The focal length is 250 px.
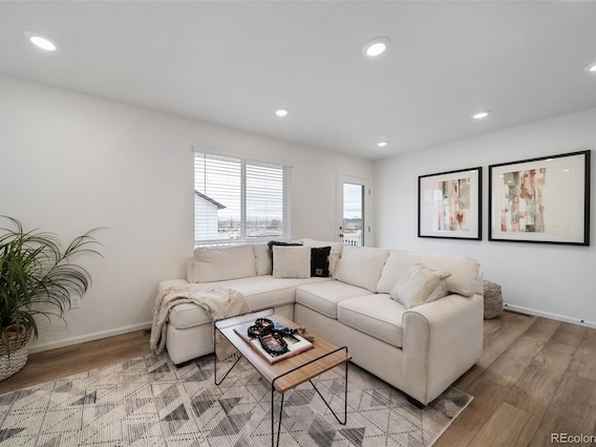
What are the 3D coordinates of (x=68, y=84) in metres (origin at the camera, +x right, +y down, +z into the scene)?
(-2.12, -1.28, 2.17)

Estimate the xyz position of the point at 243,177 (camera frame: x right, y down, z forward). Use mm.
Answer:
(-773, -641, 3456)

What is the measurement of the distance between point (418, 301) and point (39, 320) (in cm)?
329

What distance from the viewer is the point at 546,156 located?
3275 millimetres

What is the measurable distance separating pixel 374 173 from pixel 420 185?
1.01 meters

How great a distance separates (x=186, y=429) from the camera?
1391mm

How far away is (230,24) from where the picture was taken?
1.58 meters

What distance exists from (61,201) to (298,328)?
2.50 m

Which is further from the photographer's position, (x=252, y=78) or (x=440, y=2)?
(x=252, y=78)

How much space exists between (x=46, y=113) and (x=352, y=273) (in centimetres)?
337

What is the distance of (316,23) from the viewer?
63.2 inches

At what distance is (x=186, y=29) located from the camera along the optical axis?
5.27ft

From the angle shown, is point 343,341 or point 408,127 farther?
point 408,127

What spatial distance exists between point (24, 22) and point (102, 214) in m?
1.55

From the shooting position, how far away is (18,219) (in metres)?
2.06

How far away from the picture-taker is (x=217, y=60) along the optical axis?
75.5 inches

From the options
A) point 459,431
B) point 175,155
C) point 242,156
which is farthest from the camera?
point 242,156

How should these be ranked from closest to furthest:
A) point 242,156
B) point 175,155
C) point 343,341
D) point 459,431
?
point 459,431 < point 343,341 < point 175,155 < point 242,156

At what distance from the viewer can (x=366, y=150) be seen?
4.50 m

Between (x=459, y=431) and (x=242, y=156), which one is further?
(x=242, y=156)

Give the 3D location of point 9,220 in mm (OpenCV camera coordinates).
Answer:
(-2533, -23, 2030)

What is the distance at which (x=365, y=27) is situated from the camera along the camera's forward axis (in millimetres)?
1650

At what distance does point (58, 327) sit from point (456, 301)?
11.4ft
